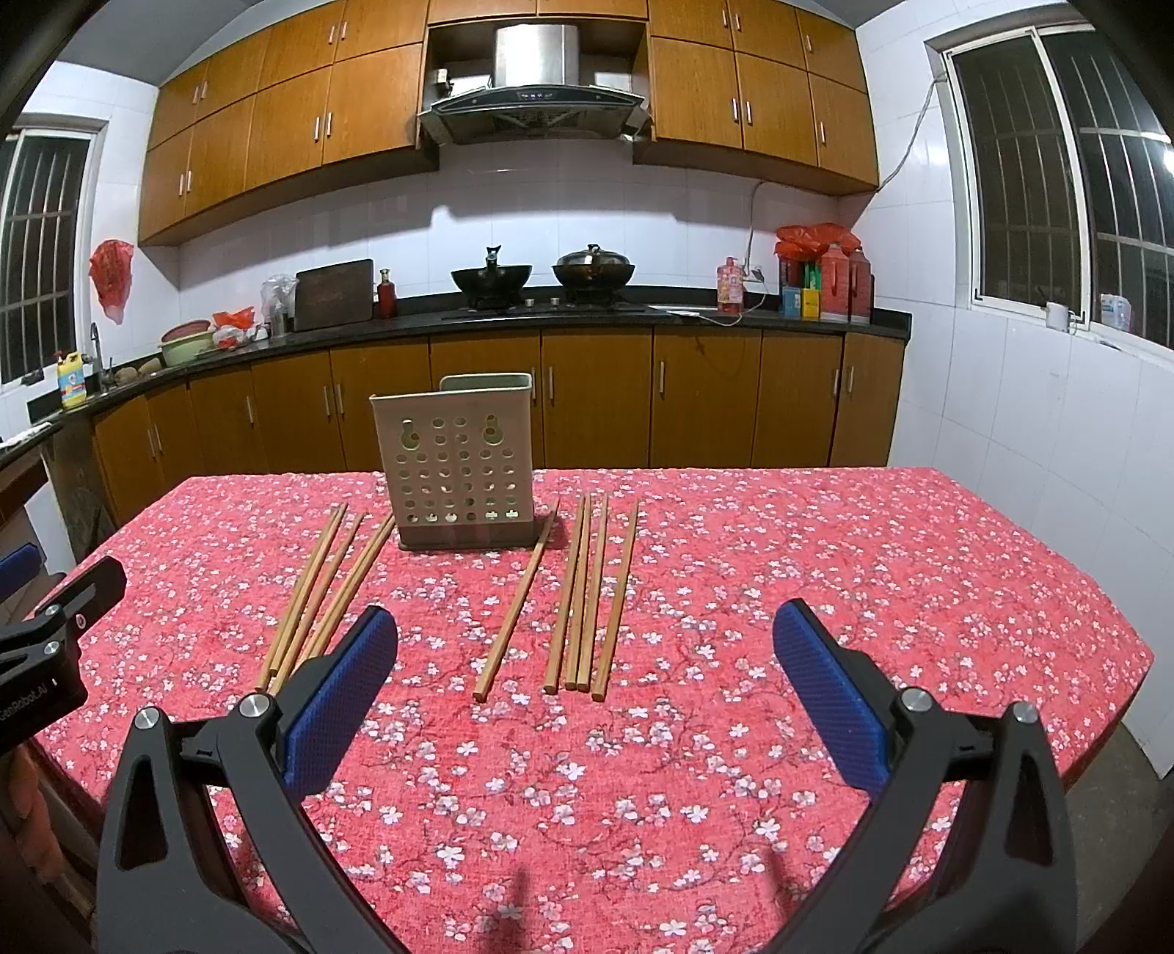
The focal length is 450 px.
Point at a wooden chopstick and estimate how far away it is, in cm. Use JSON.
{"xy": [499, 647], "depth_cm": 27.3}
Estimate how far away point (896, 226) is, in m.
1.429
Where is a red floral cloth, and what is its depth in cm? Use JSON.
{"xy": [679, 813], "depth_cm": 16.9}
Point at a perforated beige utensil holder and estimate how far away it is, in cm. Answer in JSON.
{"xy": [454, 448], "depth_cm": 35.4}
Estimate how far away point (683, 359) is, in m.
1.502
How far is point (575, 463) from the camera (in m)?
1.619
